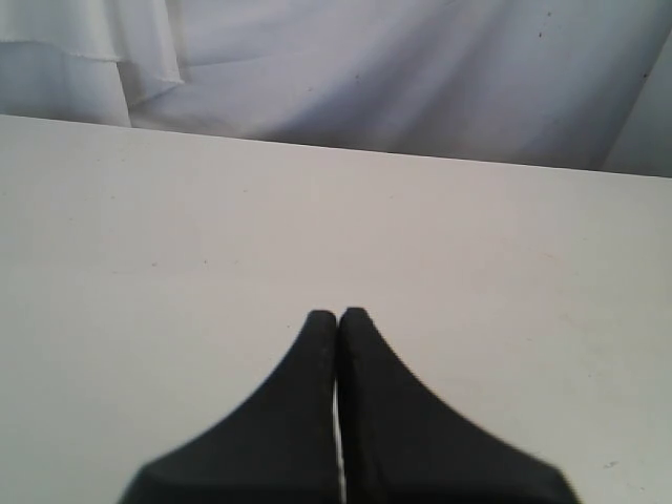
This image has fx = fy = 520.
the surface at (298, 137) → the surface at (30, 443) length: 664 millimetres
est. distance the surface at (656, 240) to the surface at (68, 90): 822 millimetres
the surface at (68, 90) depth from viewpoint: 803 millimetres
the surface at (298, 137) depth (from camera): 889 millimetres
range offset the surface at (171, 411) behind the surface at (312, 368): 236 millimetres
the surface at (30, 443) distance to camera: 298 millimetres
